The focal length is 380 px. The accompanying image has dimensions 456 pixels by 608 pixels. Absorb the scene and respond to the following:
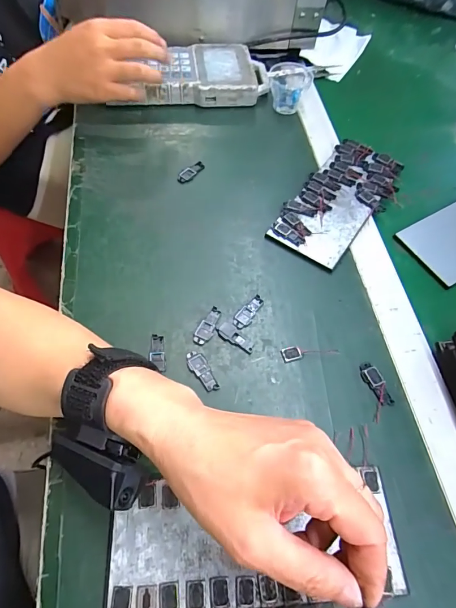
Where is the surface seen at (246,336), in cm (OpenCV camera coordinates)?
(1.7, 3.0, 35.0)

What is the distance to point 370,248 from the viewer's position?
410 millimetres

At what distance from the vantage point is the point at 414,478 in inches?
11.76

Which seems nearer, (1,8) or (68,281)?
(68,281)

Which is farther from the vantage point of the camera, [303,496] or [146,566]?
[146,566]

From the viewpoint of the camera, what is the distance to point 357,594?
0.179 metres

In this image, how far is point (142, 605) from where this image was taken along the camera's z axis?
244 mm

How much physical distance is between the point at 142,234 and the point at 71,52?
20.4 cm

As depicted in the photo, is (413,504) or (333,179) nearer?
(413,504)

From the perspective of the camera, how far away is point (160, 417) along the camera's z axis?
21.1 cm

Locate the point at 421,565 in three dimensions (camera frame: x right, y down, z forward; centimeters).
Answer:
(13.8, 18.7, 26.9)

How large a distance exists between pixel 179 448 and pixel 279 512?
58 millimetres

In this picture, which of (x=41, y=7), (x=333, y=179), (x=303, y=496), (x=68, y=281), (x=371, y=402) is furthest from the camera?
(x=41, y=7)

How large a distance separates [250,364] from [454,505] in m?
0.191

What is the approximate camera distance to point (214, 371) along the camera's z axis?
0.336 metres

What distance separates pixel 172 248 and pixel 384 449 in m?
0.273

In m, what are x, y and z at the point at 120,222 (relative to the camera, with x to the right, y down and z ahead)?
(-0.117, -0.089, 0.409)

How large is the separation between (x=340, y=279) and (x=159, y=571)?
29.6cm

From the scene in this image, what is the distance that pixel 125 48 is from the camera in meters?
0.405

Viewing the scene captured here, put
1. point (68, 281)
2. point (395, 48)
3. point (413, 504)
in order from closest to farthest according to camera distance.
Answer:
point (413, 504) → point (68, 281) → point (395, 48)

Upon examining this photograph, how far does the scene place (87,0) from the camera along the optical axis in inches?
20.16

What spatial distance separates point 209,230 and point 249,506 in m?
0.293

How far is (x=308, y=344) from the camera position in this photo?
35.1 cm
